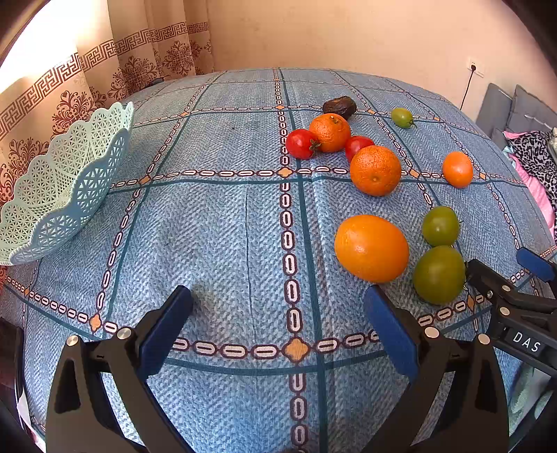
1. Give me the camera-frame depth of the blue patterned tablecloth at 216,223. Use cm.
13.9 centimeters
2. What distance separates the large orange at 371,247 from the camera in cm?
9.6 centimeters
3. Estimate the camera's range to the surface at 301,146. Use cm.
16.2 centimeters
